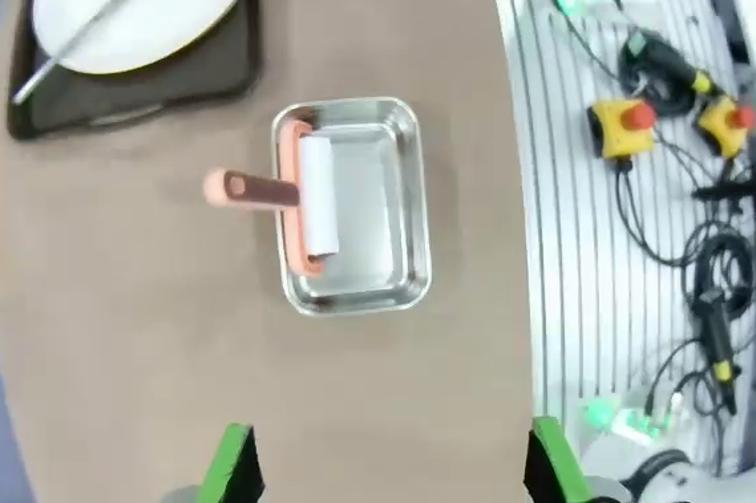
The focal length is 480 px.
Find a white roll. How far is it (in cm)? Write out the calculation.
Position in the image: (314, 151)
Endpoints: (313, 135), (322, 256)
Size in pixels = √((322 − 313)² + (256 − 135)²) = 121 px
Physical size ≈ 10.4 cm
Depth = focal length × physical size ÷ size in pixels = 480 × 10.4 ÷ 121 = 41.3 cm
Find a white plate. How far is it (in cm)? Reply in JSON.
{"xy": [172, 7], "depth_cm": 38.7}
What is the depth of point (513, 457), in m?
0.50
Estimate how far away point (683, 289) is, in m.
0.67
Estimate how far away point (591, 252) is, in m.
0.65
